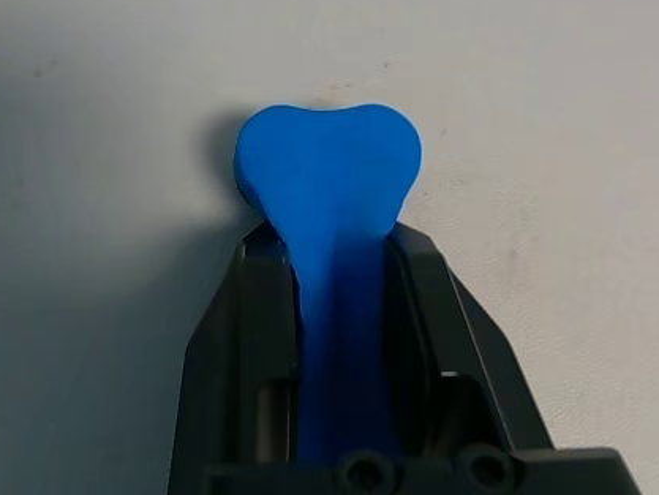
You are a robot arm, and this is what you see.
Input: Tell me: the point at 310,76 or the eraser @ 327,179, which is nearer the camera?
Output: eraser @ 327,179
Input: camera to the point at 346,124 distance pls
(Unit: meters) Digits only.
Output: 0.137
Input: please estimate depth for the point at 285,198
(Unit: meters) Digits only.
Output: 0.125
Input: I want to know how far the point at 612,234 is from the camera. (Unit: meters) Digits only.
Output: 0.147
Input: Estimate how far from the lens the point at 139,215 is. (Unit: meters) Digits only.
Output: 0.142
